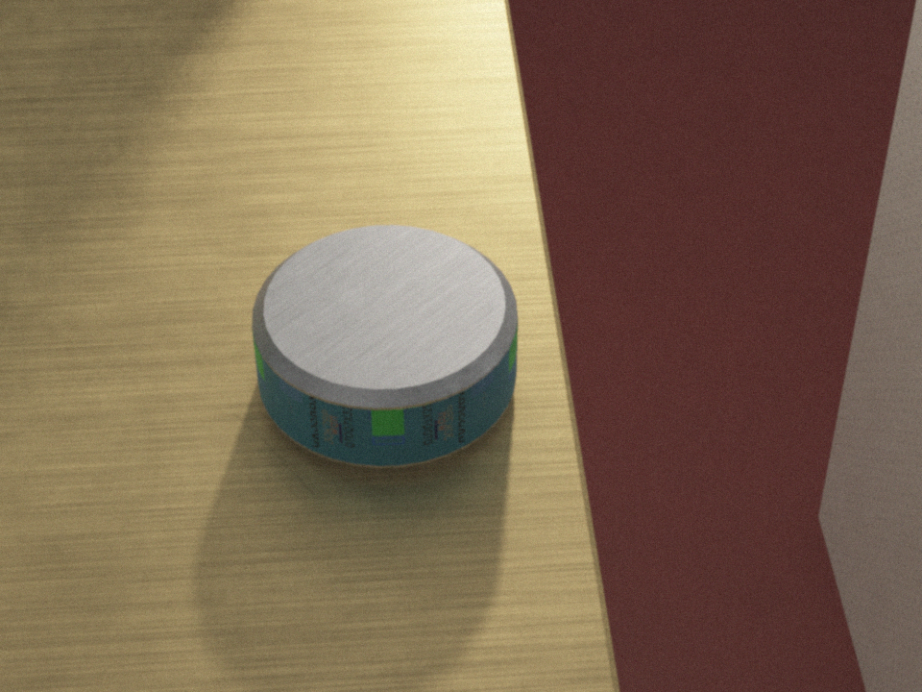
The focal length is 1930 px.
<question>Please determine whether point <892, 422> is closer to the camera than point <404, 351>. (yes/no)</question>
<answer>no</answer>
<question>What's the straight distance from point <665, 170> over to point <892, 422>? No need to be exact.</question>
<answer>approx. 654 millimeters</answer>
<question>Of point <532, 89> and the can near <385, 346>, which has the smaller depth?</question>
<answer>the can near <385, 346></answer>
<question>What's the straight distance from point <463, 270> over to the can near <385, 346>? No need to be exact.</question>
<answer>approx. 43 millimeters</answer>
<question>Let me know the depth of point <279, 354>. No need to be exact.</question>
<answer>approx. 599 millimeters</answer>
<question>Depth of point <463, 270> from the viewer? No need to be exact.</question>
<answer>approx. 626 millimeters</answer>
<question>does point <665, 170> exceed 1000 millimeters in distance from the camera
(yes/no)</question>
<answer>yes</answer>
